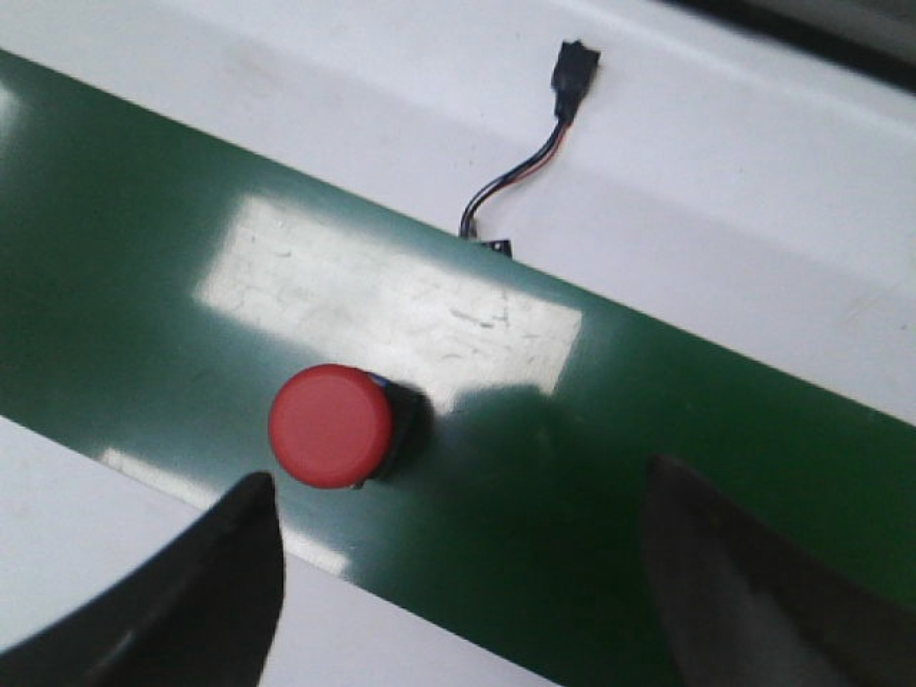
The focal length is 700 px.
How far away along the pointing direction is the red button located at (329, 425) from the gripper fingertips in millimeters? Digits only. 61
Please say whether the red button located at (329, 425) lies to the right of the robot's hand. no
